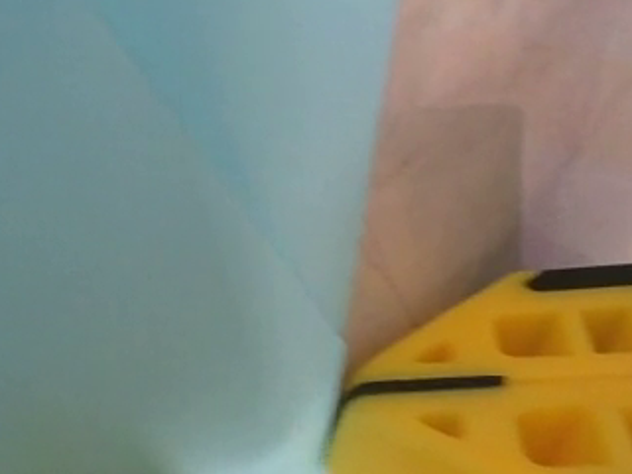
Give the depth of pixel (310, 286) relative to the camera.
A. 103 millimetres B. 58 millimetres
A
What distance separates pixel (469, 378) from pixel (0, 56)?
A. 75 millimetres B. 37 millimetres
A
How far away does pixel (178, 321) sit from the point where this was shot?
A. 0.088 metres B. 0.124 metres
A
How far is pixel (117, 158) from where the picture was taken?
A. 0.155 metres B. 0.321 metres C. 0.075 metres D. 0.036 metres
C
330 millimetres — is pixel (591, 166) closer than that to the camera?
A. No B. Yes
B
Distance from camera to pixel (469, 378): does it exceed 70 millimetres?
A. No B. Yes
B
